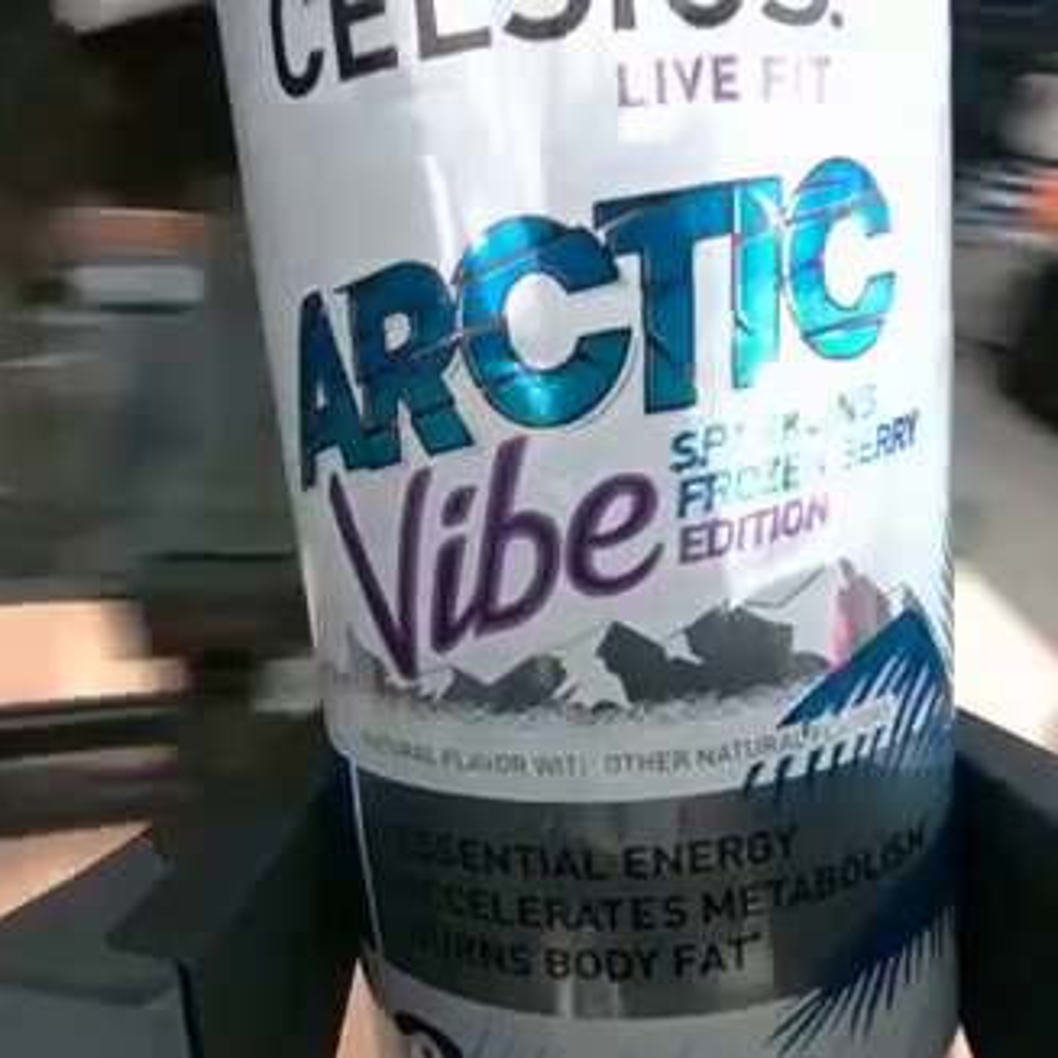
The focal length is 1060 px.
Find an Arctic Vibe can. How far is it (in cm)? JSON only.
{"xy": [600, 195], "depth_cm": 6.5}
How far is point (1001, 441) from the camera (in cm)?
316.2
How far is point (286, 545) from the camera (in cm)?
45.4
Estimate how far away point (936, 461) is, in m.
0.079
